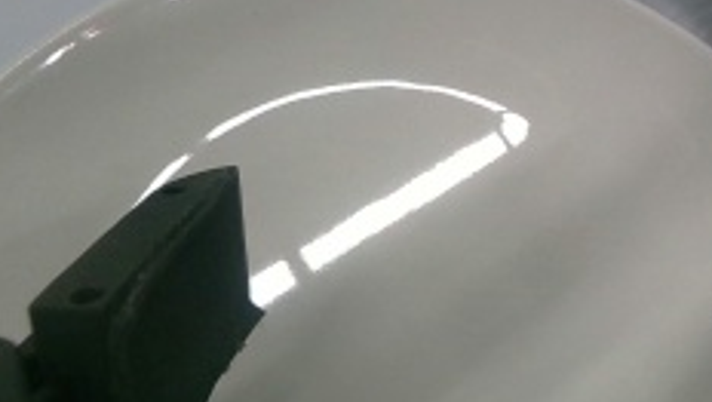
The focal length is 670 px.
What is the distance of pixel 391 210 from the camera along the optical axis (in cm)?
15.2

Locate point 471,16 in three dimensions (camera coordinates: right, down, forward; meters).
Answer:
(0.028, -0.045, 0.159)

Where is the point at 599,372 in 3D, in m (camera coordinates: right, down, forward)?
(0.052, 0.036, 0.138)

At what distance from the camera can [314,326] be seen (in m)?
0.14

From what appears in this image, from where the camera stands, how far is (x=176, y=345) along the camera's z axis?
7.7 centimetres

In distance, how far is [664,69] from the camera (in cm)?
15.3

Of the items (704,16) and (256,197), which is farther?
(704,16)

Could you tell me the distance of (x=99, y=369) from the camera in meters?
0.07

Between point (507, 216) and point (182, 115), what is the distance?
7.6cm

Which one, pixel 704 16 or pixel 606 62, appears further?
pixel 704 16

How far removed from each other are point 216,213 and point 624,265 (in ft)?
0.33

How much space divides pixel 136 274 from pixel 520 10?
121mm

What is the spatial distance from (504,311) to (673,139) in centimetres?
5.9

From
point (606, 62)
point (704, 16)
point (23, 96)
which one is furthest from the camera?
point (704, 16)

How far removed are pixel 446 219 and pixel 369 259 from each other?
2.0 cm

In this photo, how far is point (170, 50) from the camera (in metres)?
0.15

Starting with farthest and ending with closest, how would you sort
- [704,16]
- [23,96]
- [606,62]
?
[704,16] > [606,62] > [23,96]

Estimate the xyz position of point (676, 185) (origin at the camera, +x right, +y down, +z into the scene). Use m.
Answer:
(0.076, -0.004, 0.150)

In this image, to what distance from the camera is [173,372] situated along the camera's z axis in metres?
0.08

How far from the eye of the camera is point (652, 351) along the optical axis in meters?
0.14

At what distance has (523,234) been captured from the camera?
15.1 centimetres

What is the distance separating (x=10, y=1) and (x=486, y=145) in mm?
122
